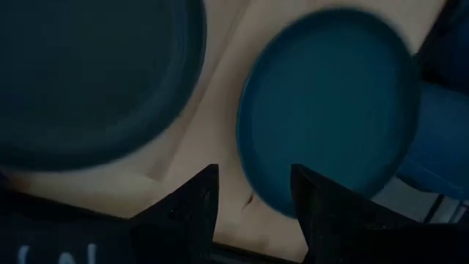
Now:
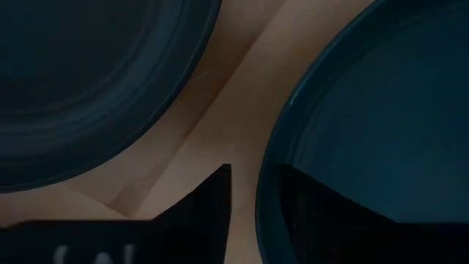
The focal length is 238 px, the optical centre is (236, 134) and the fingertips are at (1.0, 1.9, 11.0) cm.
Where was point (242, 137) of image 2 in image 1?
[219, 115]
